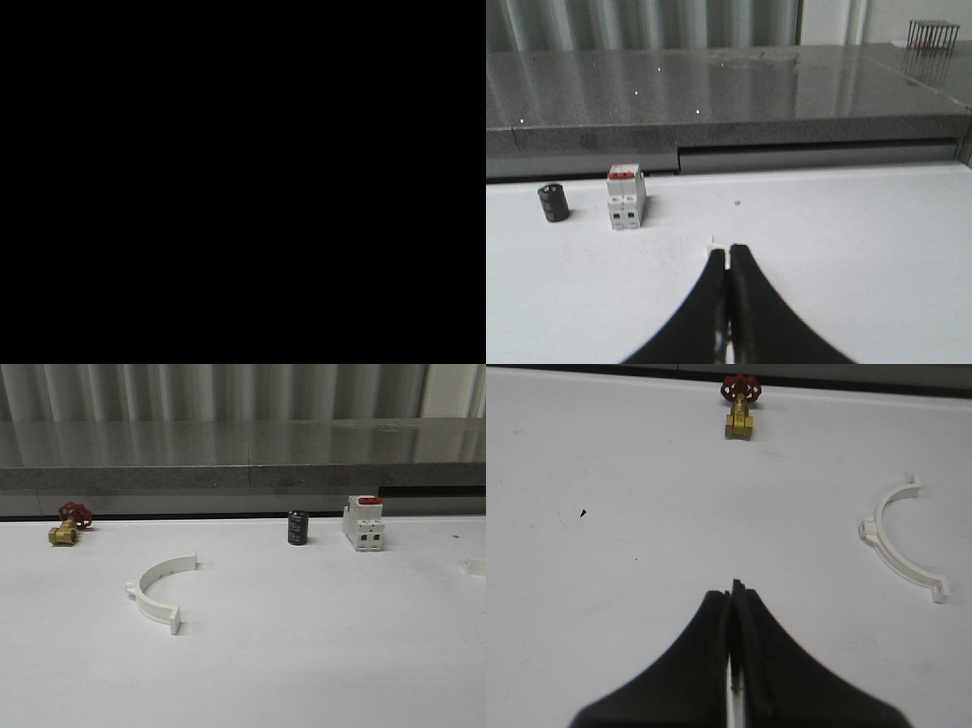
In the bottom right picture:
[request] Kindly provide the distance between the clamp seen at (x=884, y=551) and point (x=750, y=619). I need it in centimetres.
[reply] ~33.2 cm
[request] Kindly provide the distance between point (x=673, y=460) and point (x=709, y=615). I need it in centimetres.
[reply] ~37.2 cm
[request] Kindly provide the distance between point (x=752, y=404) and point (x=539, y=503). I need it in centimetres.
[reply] ~29.9 cm
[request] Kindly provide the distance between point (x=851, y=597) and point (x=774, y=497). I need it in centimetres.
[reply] ~13.9 cm
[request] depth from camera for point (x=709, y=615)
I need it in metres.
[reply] 0.105 m, roughly.
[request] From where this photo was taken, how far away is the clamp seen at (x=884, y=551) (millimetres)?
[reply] Looks like 394 mm.
